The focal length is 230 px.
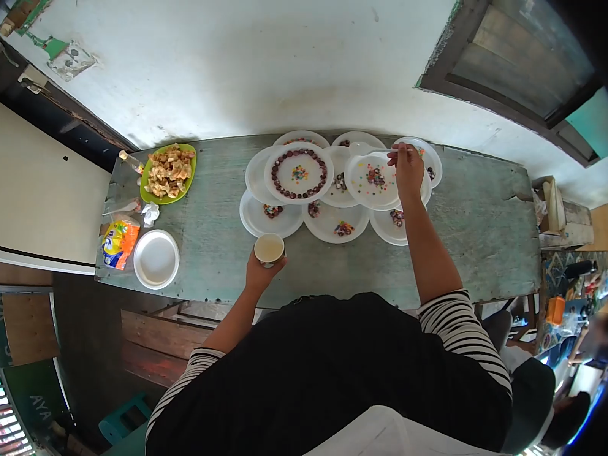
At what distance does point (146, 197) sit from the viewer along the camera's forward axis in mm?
730

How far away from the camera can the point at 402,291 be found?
0.68 metres

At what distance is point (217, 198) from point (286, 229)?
0.27m

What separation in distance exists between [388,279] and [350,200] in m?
0.27

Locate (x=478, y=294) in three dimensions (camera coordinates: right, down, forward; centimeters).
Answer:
(65.9, 23.6, 66.2)

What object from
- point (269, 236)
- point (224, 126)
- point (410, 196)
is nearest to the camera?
point (410, 196)

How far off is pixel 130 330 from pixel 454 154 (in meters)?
1.72

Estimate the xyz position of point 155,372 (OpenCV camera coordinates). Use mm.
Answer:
(-696, 699, 792)

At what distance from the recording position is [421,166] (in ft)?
1.40

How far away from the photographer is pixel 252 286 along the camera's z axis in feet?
1.79

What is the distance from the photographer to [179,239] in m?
0.72

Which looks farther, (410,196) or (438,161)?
(438,161)

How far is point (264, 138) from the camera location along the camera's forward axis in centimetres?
80.0

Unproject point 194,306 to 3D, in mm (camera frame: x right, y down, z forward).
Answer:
(-735, 538, 1400)

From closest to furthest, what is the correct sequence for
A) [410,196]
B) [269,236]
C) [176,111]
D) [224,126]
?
[410,196], [269,236], [176,111], [224,126]

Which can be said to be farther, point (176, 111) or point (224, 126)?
point (224, 126)

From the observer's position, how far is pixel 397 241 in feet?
2.32

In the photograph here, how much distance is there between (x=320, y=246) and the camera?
0.71 meters

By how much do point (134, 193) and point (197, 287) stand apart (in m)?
0.52

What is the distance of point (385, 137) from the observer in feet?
2.62

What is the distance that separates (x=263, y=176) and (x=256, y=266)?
0.950ft

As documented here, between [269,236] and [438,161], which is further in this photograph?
[438,161]

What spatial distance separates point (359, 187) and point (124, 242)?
84.7cm
